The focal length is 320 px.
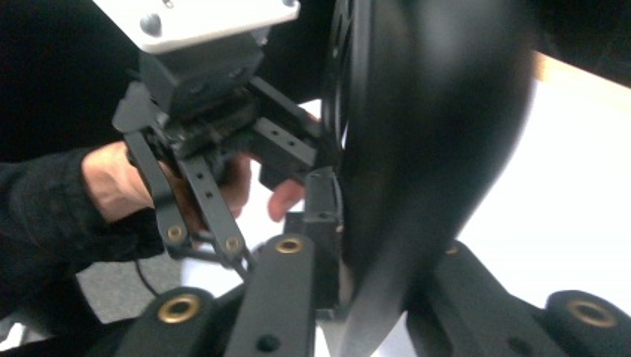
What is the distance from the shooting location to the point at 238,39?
0.516 feet

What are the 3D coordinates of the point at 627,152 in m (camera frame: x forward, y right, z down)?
(0.326, 0.316, -0.026)

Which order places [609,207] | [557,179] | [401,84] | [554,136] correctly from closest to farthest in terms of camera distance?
[401,84]
[609,207]
[557,179]
[554,136]

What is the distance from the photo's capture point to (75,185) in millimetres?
219

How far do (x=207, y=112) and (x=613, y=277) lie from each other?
31.0 cm

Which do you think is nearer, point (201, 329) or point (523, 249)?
point (201, 329)

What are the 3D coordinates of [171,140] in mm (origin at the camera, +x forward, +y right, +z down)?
(152, -67, -18)

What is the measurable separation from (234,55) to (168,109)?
40mm

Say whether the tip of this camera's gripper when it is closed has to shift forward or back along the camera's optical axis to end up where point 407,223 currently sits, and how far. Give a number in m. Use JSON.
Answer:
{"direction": "back", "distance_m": 0.063}

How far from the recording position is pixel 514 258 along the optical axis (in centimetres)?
26.6

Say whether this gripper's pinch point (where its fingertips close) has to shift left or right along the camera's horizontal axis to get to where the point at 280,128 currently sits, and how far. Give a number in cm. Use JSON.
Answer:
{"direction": "left", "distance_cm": 2.7}

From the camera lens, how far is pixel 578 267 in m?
0.252

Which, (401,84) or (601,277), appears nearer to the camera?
(401,84)

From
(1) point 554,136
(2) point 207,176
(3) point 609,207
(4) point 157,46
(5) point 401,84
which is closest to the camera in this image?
(5) point 401,84

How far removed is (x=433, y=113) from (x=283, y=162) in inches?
5.40

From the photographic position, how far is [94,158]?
0.222 m

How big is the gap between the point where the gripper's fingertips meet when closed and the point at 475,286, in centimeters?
5.9

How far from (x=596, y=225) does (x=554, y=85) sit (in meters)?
0.266

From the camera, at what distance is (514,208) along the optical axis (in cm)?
30.0

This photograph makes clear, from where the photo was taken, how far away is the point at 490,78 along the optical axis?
3.6cm

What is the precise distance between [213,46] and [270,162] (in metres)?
0.064

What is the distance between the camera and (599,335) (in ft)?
0.162

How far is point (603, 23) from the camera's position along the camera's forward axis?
113.8 centimetres

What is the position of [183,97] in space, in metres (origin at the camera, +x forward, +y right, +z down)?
(0.150, -0.061, -0.037)

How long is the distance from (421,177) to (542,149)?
15.16 inches

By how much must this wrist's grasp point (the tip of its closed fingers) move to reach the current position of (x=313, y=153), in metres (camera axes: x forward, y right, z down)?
(0.054, -0.010, -0.019)
